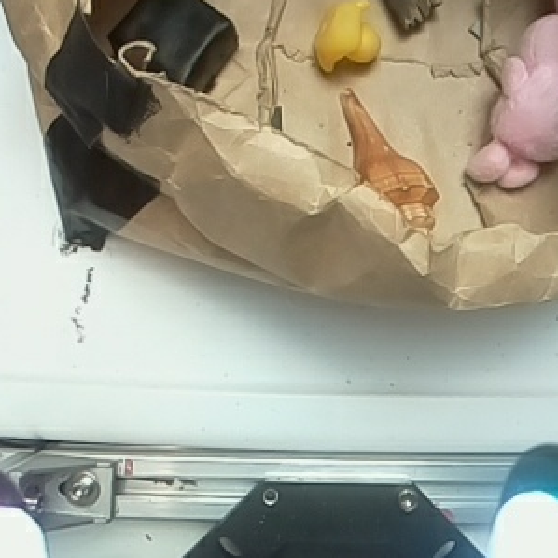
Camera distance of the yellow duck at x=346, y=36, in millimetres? 281mm.
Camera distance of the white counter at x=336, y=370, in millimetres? 286mm.
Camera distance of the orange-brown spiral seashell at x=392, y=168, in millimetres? 275mm.
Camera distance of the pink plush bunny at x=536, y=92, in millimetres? 258mm.
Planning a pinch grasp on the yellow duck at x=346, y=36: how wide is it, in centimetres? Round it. 3cm.
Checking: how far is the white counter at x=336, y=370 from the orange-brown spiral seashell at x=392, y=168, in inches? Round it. 4in.
